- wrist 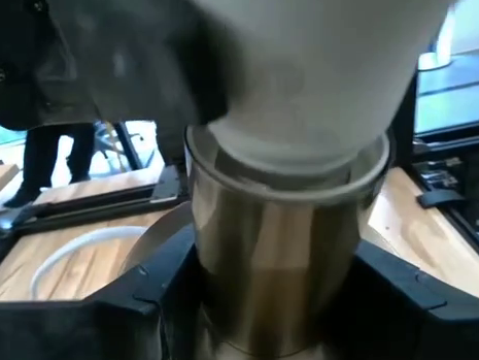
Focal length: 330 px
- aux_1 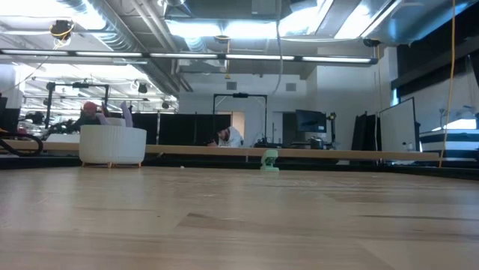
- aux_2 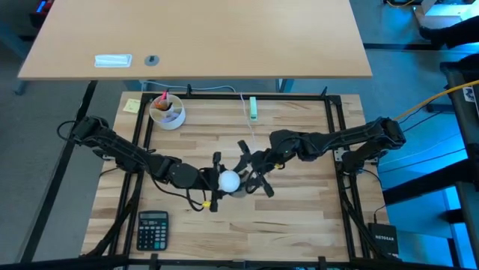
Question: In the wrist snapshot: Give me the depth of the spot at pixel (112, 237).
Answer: 58.5 centimeters.

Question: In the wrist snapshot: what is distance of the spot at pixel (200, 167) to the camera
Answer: 6.5 centimeters.

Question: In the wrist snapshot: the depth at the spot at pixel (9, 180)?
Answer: 78.9 centimeters.

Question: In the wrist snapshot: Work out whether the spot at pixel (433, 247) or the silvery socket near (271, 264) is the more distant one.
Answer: The spot at pixel (433, 247).

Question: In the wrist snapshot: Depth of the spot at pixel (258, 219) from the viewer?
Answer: 6.3 centimeters.

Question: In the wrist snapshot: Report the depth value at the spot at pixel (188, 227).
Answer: 10.2 centimeters.

